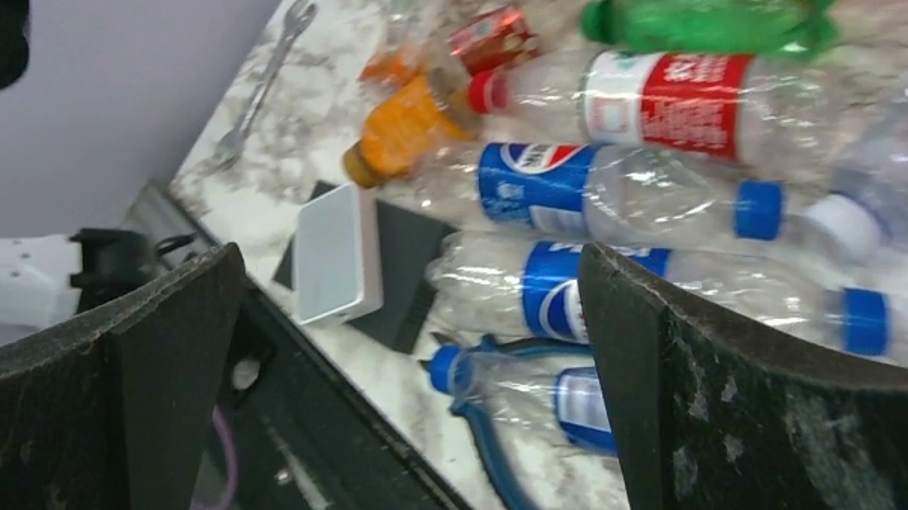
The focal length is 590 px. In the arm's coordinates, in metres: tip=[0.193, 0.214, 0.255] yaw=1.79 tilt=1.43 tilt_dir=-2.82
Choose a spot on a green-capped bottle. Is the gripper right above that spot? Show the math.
Green-capped bottle: at (765, 8)
Spot straight below the gripper: (682, 392)
Offset right in the picture ≈ 0.101 m
Offset up in the picture ≈ 0.175 m
Picture right, in the arm's axes = (cos(yaw), sin(yaw)) = (cos(1.79), sin(1.79)) = (-0.217, 0.976)
Picture up, in the arm's axes = (-sin(yaw), cos(yaw)) = (-0.976, -0.217)
Move = offset right × picture right + offset up × picture up = 0.101 × (-0.217, 0.976) + 0.175 × (-0.976, -0.217) = (-0.193, 0.061) m
Goal = tip + move = (0.193, 0.214) + (-0.193, 0.061) = (0.000, 0.275) m
Length of the move = √((-0.193)² + 0.061²) = 0.202 m
Lined up (within 0.02 m)? 0.202 ≥ 0.02, so no
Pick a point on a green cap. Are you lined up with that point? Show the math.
Green cap: at (598, 12)
Spot straight below the gripper: (682, 392)
Offset right in the picture ≈ 0.008 m (as if seen from straight overhead; perspective puts the point's pixel left of the landing spot)
Offset up in the picture ≈ 0.250 m
Picture right, in the arm's axes = (cos(yaw), sin(yaw)) = (cos(1.79), sin(1.79)) = (-0.217, 0.976)
Picture up, in the arm's axes = (-sin(yaw), cos(yaw)) = (-0.976, -0.217)
Move = offset right × picture right + offset up × picture up = 0.008 × (-0.217, 0.976) + 0.250 × (-0.976, -0.217) = (-0.246, -0.046) m
Goal = tip + move = (0.193, 0.214) + (-0.246, -0.046) = (-0.053, 0.168) m
Length of the move = √((-0.246)² + (-0.046)²) = 0.250 m
Lined up (within 0.02 m)? 0.250 ≥ 0.02, so no
